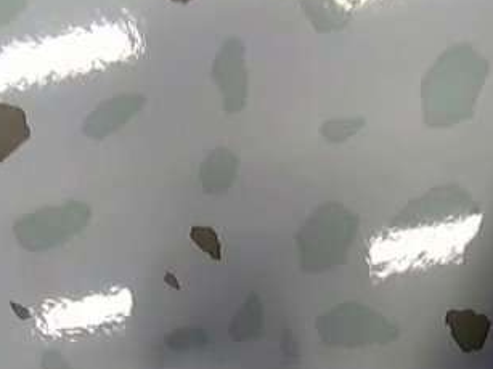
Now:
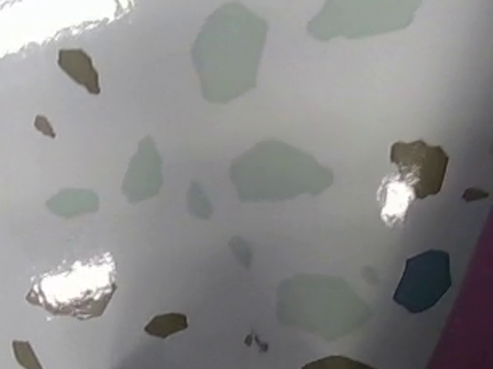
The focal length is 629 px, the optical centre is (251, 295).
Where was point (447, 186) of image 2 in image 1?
[488, 344]
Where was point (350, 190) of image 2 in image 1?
[411, 342]
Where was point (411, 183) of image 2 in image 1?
[459, 339]
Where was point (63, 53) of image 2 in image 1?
[194, 229]
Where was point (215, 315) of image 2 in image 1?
out of view
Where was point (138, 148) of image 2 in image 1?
[245, 301]
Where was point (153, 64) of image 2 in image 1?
[265, 242]
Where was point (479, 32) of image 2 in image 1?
out of view
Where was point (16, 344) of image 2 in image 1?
out of view
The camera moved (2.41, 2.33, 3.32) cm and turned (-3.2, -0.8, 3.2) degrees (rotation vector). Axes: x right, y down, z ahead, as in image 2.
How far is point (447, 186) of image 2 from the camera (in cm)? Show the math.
Same point in image 1: (488, 344)
Lens distortion: small
Corrected for the turn = (488, 344) rotated by (3.2, 0.8, -3.2) degrees = (499, 295)
Disparity in y = 295 - 186 = 109 px
Pixels from centre = 295 - 295 = 0 px
Depth = (focal length × move down - pixels from centre × move ahead) / disparity = (629 × 2.33 - 0 × 3.32) / 109 = (1465.57 - 0) / 109 = 1465.57 / 109 = 13.4 cm
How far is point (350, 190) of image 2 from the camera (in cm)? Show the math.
Same point in image 1: (411, 342)
Lens distortion: small
Corrected for the turn = (411, 342) rotated by (3.2, 0.8, -3.2) degrees = (421, 298)
Disparity in y = 298 - 190 = 108 px
Pixels from centre = 298 - 295 = 3 px
Depth = (focal length × move down - pixels from centre × move ahead) / disparity = (629 × 2.33 - 3 × 3.32) / 108 = (1465.57 - 9.96) / 108 = 1455.61 / 108 = 13.5 cm
